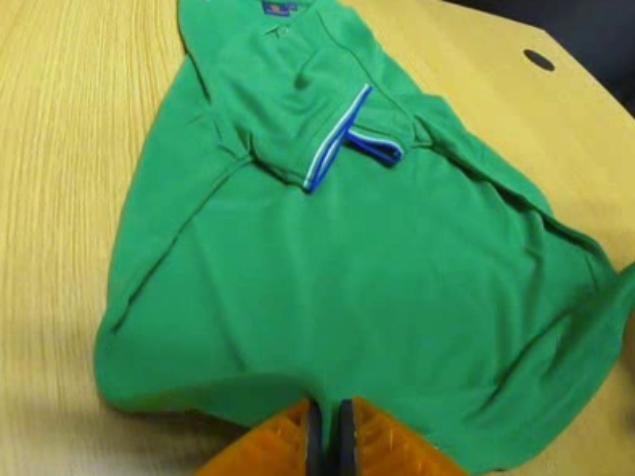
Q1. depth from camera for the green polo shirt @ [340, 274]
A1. Roughly 24.9 centimetres from the viewpoint.

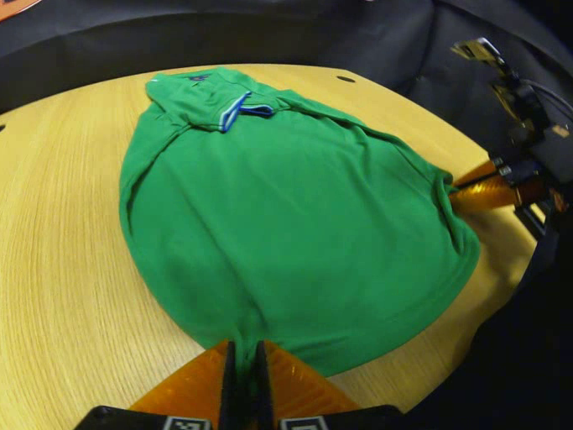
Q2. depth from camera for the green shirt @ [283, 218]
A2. Roughly 18.3 centimetres from the viewpoint.

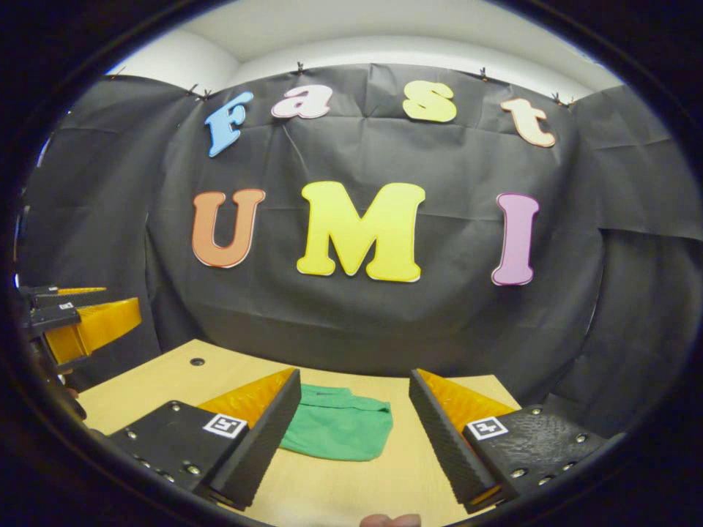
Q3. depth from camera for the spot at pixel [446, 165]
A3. Roughly 62.8 centimetres from the viewpoint.

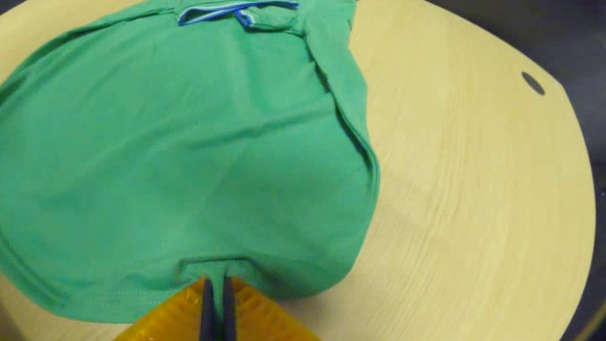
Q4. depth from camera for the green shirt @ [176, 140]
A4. Roughly 17.9 centimetres from the viewpoint.

